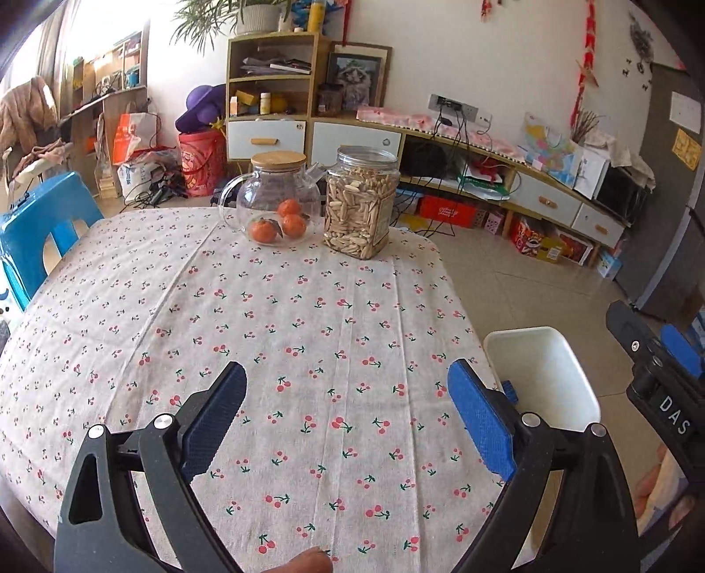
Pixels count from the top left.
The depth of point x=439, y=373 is 0.272 m.
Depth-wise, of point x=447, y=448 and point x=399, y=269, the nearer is point x=447, y=448.
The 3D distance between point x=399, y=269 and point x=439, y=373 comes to 0.173 m.
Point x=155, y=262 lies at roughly 0.339 m from the camera.
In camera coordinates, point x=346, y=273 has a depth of 0.377 m.
